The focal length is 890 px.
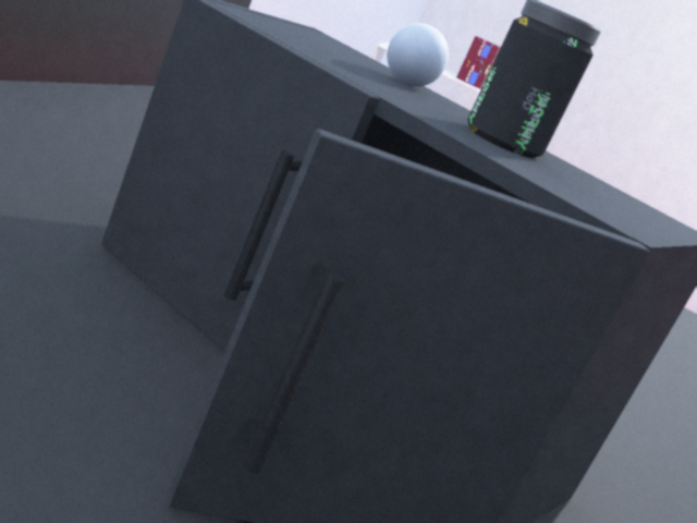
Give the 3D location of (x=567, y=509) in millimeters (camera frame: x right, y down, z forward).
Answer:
(191, 215, 770)

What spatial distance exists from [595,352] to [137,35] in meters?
1.263

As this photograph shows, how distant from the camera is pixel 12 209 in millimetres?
867

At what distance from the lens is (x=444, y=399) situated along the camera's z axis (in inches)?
22.43

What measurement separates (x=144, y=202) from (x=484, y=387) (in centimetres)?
40.4

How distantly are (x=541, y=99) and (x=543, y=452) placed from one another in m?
0.265

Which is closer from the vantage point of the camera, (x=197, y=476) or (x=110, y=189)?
(x=197, y=476)

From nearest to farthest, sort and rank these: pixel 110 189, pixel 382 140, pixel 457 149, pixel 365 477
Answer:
pixel 365 477
pixel 457 149
pixel 382 140
pixel 110 189

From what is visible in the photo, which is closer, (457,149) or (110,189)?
(457,149)

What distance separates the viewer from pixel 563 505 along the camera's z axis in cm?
77.4

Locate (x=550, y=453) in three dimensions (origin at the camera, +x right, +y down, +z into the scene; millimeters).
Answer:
(148, 141, 651)

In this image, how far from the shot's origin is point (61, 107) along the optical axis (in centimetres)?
123.1

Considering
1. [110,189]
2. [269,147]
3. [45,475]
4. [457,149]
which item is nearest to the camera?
[45,475]

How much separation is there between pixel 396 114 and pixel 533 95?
4.16 inches

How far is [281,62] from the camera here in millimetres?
726

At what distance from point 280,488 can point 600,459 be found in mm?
440

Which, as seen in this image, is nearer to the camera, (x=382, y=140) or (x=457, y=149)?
(x=457, y=149)

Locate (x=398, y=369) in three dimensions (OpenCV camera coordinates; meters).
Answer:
(0.031, 0.068, 0.552)

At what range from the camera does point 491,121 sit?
695 millimetres

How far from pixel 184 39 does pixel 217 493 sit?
42.0 centimetres

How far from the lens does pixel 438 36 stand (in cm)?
79.6

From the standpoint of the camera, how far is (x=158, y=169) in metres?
0.818

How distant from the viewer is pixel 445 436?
583mm
